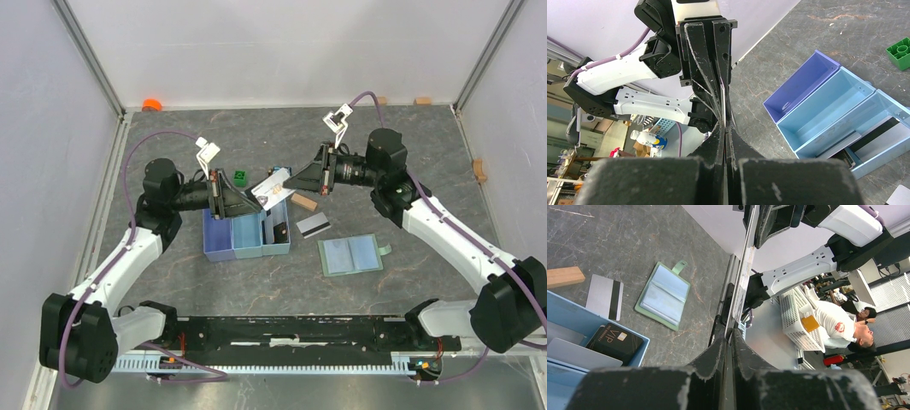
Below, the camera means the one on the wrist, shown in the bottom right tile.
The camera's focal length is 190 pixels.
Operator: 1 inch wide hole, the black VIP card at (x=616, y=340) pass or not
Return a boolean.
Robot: false
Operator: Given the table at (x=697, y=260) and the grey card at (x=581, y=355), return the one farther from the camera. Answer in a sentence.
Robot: Of the two, the table at (x=697, y=260) and the grey card at (x=581, y=355), the farther is the table.
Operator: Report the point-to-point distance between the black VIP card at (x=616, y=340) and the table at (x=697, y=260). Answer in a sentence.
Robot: The Euclidean distance from the black VIP card at (x=616, y=340) to the table at (x=697, y=260) measures 15.7 inches.
